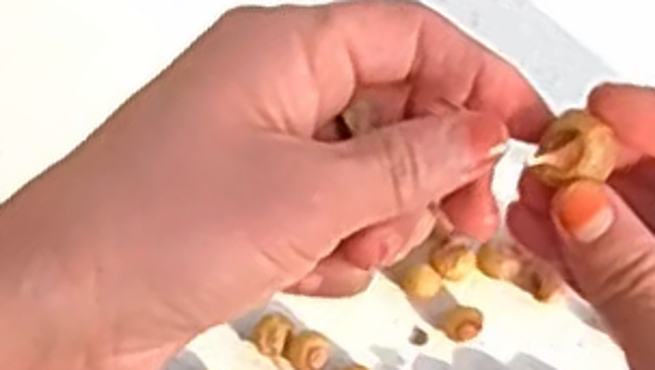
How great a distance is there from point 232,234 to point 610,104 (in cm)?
9.9

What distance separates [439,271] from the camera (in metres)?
0.596

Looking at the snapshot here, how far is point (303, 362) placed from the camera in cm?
58.3

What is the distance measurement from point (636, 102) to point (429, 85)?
0.166ft

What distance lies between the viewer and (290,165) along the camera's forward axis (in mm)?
293

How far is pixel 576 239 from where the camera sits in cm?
31.9

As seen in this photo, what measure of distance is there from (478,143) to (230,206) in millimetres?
68

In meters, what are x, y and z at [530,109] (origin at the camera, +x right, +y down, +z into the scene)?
(0.050, -0.019, 0.328)

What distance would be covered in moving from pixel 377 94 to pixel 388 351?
0.910 ft

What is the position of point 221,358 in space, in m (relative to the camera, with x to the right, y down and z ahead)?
(-0.048, 0.078, 0.592)

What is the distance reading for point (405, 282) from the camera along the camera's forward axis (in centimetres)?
59.7

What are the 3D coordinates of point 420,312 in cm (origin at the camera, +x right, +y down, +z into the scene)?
(4.2, 5.8, 59.7)

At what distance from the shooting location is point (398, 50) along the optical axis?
0.324 meters

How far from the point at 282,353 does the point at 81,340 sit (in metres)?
0.302

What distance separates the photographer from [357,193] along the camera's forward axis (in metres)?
0.301

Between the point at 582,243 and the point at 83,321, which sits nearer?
the point at 83,321

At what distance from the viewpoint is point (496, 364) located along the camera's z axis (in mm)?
585

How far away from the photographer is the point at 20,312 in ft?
0.914

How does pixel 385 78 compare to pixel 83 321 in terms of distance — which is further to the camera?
pixel 385 78

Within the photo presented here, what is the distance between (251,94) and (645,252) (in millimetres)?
101
